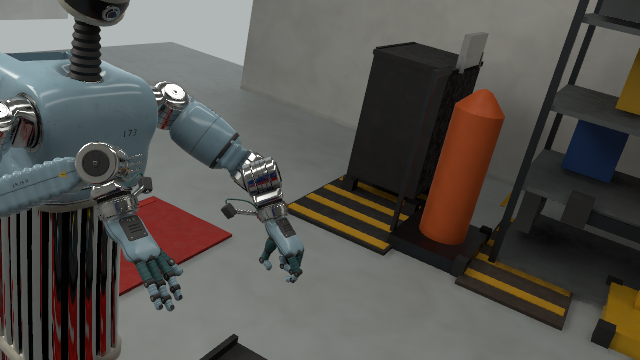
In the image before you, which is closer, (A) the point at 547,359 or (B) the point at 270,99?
(A) the point at 547,359

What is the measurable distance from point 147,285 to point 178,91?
0.708m

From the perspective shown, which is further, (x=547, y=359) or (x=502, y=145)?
(x=502, y=145)

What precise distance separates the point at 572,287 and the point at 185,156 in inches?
123.75

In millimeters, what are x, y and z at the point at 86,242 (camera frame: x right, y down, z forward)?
(-558, 149, 1408)

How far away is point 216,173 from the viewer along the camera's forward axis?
4767mm

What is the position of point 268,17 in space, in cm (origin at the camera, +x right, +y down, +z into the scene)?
(-59.5, -187.8, 681.1)

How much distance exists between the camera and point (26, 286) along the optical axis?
4.635ft

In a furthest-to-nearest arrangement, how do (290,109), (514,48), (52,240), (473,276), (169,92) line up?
(290,109) → (514,48) → (473,276) → (169,92) → (52,240)

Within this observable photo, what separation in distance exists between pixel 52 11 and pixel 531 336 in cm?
809.7

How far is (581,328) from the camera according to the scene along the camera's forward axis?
12.103 feet

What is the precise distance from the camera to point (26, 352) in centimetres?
148.5

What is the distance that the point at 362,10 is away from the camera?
6.226 meters

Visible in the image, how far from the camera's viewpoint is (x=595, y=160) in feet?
14.119

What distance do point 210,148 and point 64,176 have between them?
57.4 cm

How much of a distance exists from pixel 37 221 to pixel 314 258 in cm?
260.6

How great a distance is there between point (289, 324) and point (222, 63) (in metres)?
5.790

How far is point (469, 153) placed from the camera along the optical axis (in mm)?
3919

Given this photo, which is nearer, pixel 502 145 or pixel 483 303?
pixel 483 303

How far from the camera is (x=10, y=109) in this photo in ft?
3.774

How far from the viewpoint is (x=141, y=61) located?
7.509 metres

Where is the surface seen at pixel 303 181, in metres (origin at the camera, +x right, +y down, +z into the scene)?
(-0.139, 0.013, 4.968)

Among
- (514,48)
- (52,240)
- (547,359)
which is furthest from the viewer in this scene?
(514,48)
